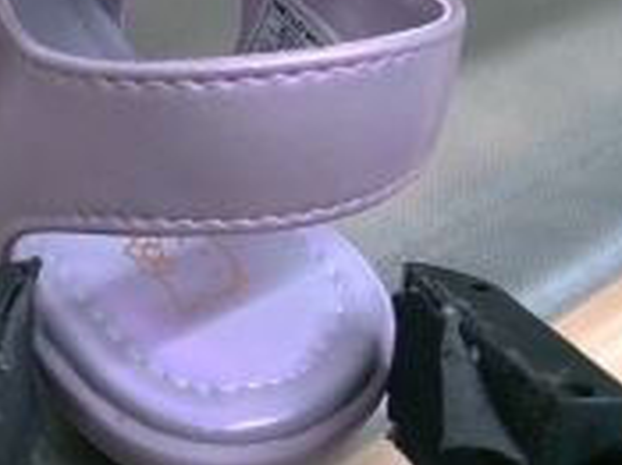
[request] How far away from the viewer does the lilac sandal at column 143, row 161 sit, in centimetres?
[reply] roughly 6.3 cm
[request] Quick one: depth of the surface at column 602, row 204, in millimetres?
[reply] roughly 175 mm
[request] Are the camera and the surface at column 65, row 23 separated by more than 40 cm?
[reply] nope
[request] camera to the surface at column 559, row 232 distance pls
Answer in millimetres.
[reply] roughly 166 mm
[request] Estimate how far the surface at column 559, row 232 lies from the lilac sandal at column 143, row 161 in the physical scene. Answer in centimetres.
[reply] roughly 12.0 cm
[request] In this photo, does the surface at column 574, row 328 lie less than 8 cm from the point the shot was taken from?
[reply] nope
